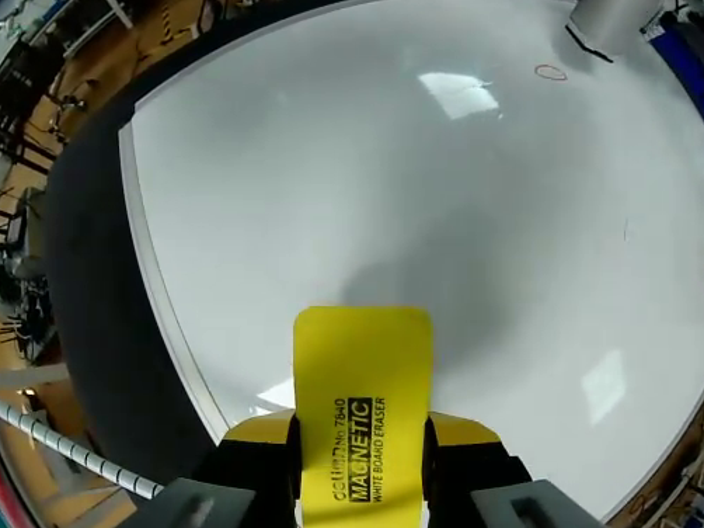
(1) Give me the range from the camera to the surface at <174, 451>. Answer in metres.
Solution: Maybe 0.153 metres.
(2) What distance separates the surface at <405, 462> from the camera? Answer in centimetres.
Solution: 8.0 centimetres from the camera.
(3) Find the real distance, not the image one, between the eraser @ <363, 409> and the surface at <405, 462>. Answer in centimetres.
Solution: About 2.4 centimetres, straight-line.
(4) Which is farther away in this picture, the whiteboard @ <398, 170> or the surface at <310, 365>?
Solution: The whiteboard @ <398, 170> lies farther out.
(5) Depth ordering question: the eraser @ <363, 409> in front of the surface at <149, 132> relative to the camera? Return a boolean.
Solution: True
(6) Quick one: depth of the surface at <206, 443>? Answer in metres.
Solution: It's 0.154 metres away.
